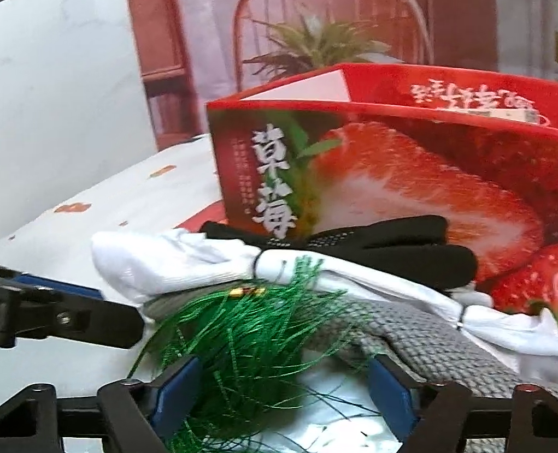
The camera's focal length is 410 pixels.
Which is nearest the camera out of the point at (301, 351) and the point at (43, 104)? The point at (301, 351)
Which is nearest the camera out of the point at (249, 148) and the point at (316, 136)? The point at (316, 136)
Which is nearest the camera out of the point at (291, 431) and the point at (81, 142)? The point at (291, 431)
